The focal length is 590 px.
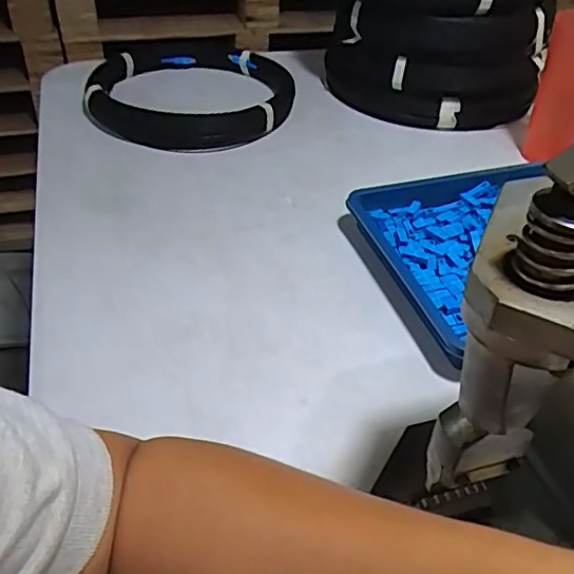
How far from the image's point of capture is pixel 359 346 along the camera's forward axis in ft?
1.667

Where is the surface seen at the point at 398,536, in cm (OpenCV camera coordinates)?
(4.0, 9.0, 21.5)

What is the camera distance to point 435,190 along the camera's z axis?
63.5 centimetres

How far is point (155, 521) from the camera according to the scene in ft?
0.891

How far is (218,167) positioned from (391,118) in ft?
0.869

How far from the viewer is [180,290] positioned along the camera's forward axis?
538 millimetres

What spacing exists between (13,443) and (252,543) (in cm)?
10.7

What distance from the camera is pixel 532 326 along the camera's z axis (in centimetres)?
22.5

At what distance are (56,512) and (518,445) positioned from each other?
221mm

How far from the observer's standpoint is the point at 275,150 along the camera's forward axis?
74.5cm

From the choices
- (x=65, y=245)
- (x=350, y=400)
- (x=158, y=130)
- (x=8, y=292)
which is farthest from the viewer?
(x=8, y=292)

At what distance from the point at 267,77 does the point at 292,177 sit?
25.5 cm

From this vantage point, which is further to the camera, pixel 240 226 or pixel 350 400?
pixel 240 226

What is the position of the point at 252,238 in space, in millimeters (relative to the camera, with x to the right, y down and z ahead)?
(-35, -49, 604)

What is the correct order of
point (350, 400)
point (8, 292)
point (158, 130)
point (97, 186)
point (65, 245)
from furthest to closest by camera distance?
point (8, 292) → point (158, 130) → point (97, 186) → point (65, 245) → point (350, 400)

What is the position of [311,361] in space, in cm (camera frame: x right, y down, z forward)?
(2.1, 6.2, 49.1)

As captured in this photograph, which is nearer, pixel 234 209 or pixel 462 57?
pixel 234 209

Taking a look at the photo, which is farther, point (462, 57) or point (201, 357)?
point (462, 57)

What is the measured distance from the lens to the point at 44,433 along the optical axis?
265mm

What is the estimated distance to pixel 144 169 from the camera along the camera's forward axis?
2.261 ft

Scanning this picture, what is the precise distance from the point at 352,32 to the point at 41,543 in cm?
68.2

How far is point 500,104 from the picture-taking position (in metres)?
0.792

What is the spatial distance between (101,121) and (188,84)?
0.585 ft
